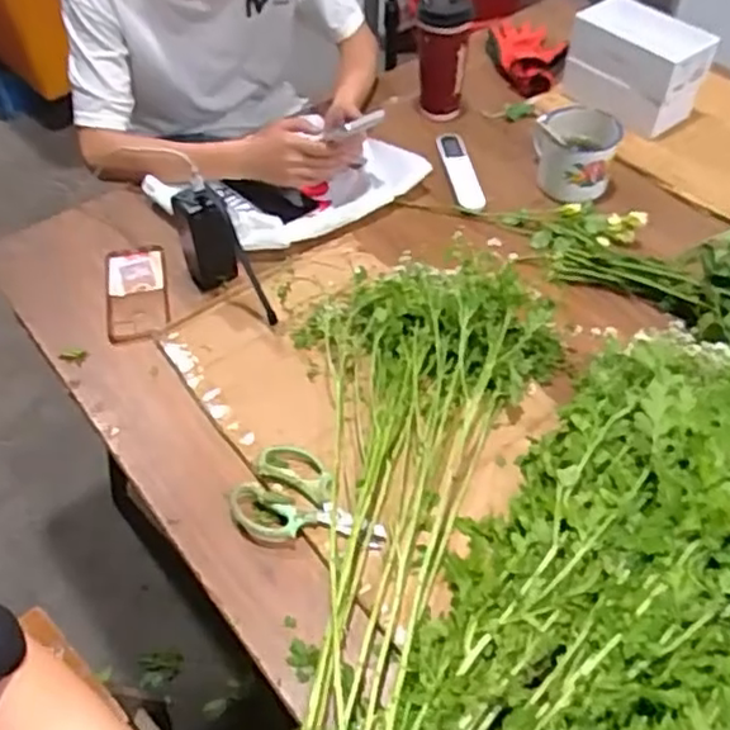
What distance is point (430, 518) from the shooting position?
785 millimetres

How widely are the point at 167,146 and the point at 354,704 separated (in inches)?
31.54

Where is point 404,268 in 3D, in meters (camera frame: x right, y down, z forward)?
(0.050, -0.121, 0.967)

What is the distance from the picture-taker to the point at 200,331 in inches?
38.06

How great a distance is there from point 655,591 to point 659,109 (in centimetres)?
78.2

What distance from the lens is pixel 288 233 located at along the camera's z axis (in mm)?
1059

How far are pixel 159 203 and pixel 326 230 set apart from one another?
26.1 centimetres

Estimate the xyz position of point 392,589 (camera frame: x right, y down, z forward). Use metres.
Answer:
(0.026, 0.215, 0.741)

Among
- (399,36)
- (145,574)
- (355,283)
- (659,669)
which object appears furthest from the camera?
(399,36)

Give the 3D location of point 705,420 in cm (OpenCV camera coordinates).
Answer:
(31.9, 5.2, 72.6)

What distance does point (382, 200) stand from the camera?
1.158 metres

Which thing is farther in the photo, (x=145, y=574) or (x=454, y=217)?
(x=145, y=574)

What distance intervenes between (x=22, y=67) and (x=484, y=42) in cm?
165.2

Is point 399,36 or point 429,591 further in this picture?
point 399,36

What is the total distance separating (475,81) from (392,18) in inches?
44.30

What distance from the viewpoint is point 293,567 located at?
775 millimetres

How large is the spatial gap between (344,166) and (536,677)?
75.8 centimetres

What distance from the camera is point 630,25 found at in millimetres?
1128

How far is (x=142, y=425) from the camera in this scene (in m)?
0.895

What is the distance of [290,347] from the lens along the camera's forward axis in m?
0.948

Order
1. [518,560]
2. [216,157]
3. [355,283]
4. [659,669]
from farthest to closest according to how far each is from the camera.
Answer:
1. [216,157]
2. [355,283]
3. [518,560]
4. [659,669]

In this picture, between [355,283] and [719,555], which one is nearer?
[719,555]

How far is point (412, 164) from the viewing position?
3.729ft
